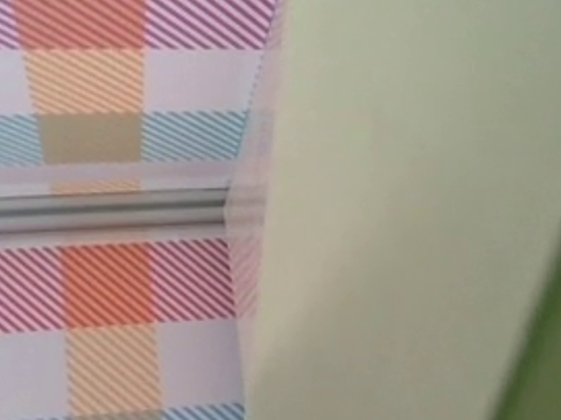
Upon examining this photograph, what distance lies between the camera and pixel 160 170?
78.6 cm

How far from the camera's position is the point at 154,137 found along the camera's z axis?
2.387 ft

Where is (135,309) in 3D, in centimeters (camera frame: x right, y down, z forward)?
(-14.5, 10.0, 80.4)

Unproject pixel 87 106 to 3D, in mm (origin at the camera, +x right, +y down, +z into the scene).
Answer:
(-156, -82, 671)

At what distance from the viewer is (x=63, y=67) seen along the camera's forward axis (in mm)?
618

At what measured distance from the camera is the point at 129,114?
688 mm

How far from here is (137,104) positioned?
67.6cm

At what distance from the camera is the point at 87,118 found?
68.7 cm

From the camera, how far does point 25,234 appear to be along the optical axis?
31.88 inches

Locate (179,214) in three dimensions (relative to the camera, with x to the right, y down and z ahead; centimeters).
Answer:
(-10.3, 0.6, 83.0)

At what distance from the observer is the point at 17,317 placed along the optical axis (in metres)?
0.780

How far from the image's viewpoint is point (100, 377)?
76.8 cm
